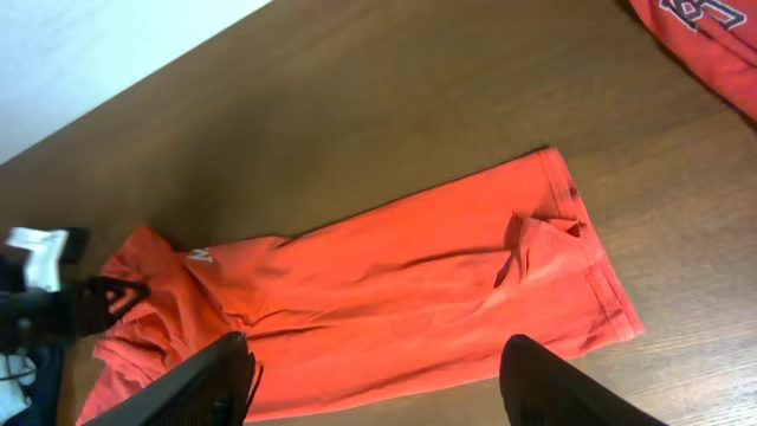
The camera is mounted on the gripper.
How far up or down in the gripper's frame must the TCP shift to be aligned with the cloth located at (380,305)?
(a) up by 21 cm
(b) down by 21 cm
b
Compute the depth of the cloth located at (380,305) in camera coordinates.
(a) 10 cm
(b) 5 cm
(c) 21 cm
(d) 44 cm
d
